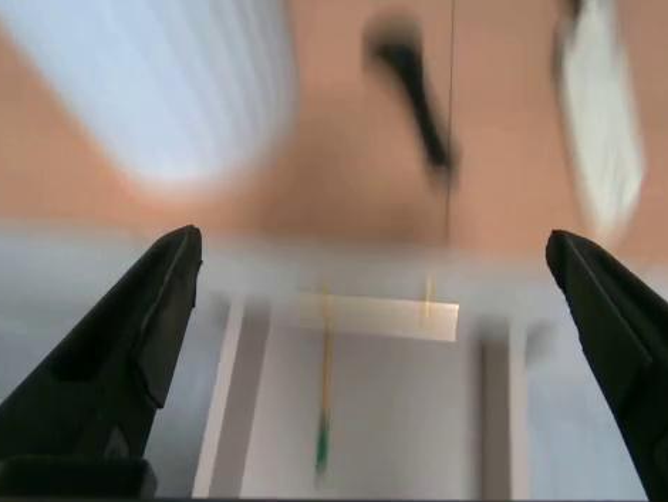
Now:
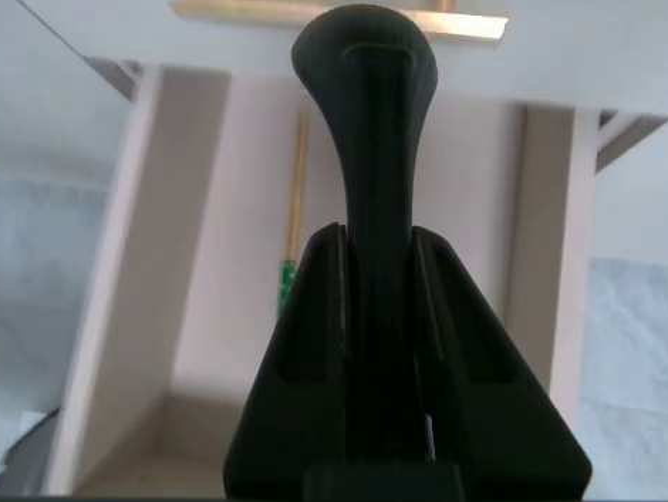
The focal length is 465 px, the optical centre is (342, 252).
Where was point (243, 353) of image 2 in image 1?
out of view
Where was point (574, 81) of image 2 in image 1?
[505, 333]
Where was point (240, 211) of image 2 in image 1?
[283, 397]
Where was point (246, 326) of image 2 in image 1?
[290, 490]
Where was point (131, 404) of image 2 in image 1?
out of view
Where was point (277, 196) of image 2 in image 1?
[310, 385]
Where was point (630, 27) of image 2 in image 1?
[526, 319]
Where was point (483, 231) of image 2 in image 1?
[462, 407]
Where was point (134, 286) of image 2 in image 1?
[222, 467]
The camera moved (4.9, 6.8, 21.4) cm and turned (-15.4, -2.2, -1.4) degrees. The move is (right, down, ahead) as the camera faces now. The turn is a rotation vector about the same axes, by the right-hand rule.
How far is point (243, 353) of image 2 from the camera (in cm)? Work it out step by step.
Same point in image 1: out of view, so can't triangulate
Depth by eye ≈ 48.6 cm
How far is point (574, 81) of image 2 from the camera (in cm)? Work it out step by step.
Same point in image 1: (505, 333)
Lens distortion: small
With the camera's turn undone = (505, 333) rotated by (15.4, 2.2, 1.4) degrees = (523, 212)
Parallax in y = 212 - 81 = 131 px
Pixels from centre = 212 - 252 = -40 px
Depth = (focal length × move down - pixels from centre × move ahead) / parallax = (465 × 6.8 - (-40) × 21.4) / 131 = (3162 - (-856)) / 131 = 4018 / 131 = 30.7 cm
